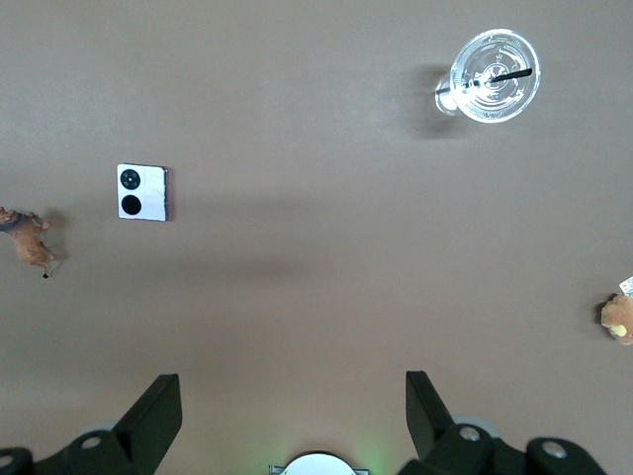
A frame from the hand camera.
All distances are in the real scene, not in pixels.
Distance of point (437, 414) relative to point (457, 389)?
It comes to 62.3cm.
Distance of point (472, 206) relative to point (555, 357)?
It comes to 30.5cm.
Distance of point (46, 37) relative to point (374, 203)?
It comes to 54.7cm.
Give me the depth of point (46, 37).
56.2cm or so.
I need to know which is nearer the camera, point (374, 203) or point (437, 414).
Point (437, 414), by the look of it.
